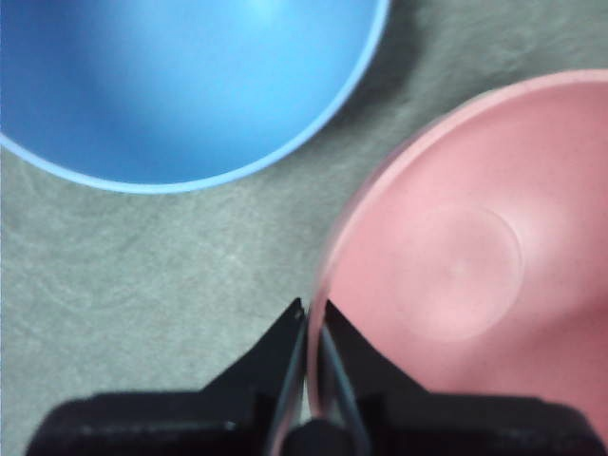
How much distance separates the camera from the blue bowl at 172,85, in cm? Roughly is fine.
19 centimetres
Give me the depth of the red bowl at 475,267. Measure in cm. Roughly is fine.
17 centimetres
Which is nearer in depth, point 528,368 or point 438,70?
Point 528,368
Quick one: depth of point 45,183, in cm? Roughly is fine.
20 centimetres
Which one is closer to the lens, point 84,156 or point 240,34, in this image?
Point 84,156
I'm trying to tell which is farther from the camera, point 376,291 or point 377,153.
Point 377,153
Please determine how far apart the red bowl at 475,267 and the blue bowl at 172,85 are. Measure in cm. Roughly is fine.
15 centimetres
